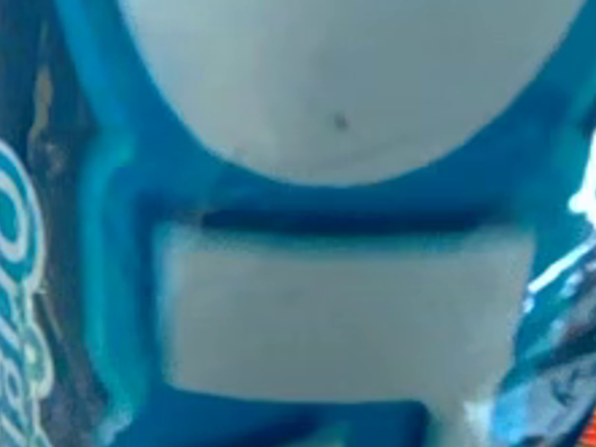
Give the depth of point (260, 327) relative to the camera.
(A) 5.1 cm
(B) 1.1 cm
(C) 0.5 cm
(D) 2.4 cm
(A)
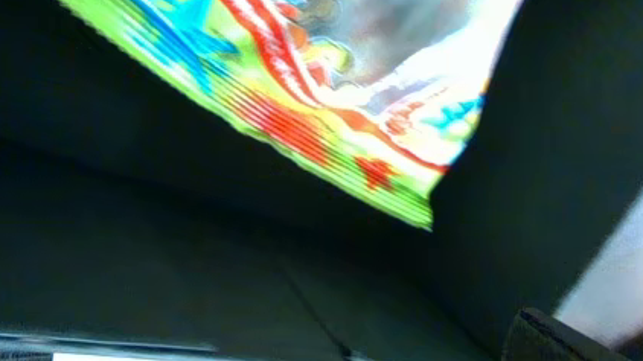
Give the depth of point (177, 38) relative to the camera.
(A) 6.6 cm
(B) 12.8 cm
(B)
